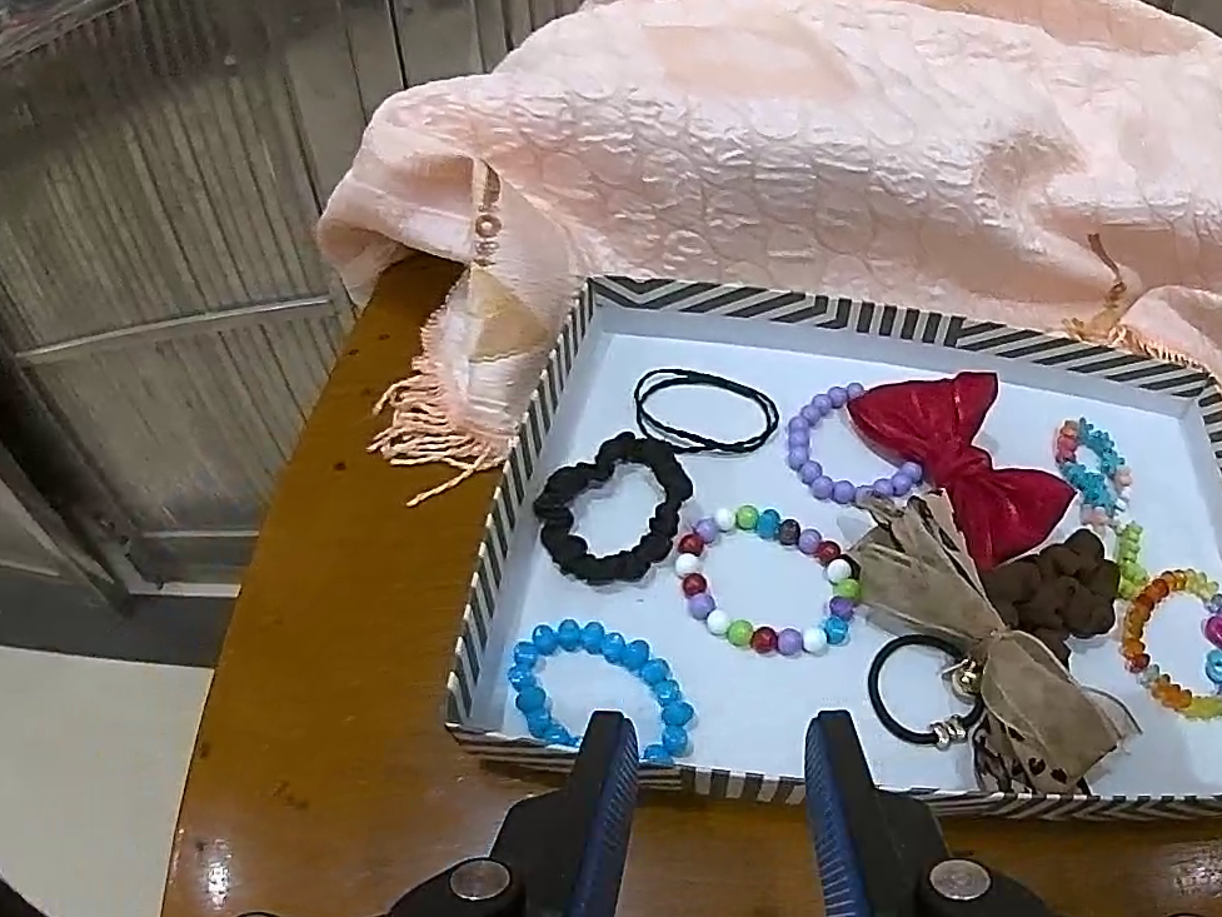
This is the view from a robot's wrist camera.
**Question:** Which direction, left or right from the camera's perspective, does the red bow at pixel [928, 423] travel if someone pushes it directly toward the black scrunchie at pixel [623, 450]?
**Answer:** left

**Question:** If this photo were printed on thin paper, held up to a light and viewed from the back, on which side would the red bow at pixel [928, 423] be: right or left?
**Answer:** left

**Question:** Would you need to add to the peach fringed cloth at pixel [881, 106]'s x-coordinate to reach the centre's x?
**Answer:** no

